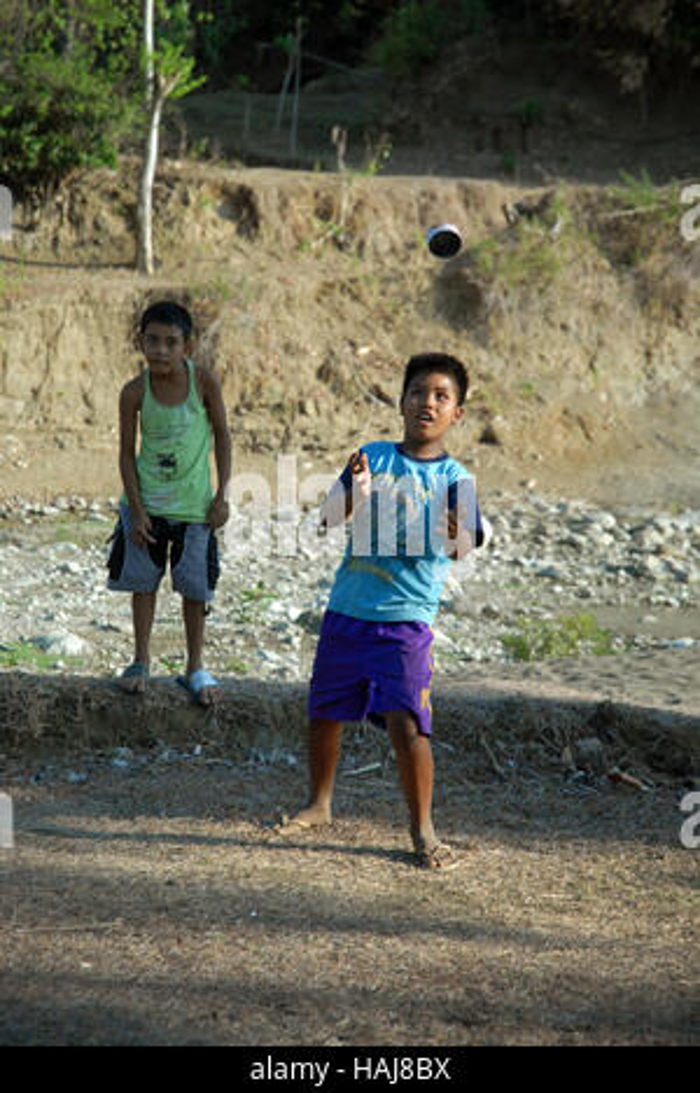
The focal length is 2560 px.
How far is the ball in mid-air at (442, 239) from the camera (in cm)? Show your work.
Edges: (426, 241), (462, 241)
Physical size ≈ 12.9 cm
Apparent size = 462 − 426 = 36 px
Distance from the camera = focal length × physical size ÷ apparent size = 2560 × 12.9 ÷ 36 = 917.3 cm
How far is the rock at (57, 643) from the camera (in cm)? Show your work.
Edges: (33, 642), (88, 646)
Physical size ≈ 28.0 cm
Apparent size = √((88 − 33)² + (646 − 642)²) = 55 px
Distance from the camera = focal length × physical size ÷ apparent size = 2560 × 28.0 ÷ 55 = 1303.3 cm
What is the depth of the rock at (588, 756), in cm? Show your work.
Edges: (590, 737), (590, 772)
Physical size ≈ 13.1 cm
Apparent size = 772 − 737 = 35 px
Distance from the camera = focal length × physical size ÷ apparent size = 2560 × 13.1 ÷ 35 = 958.2 cm
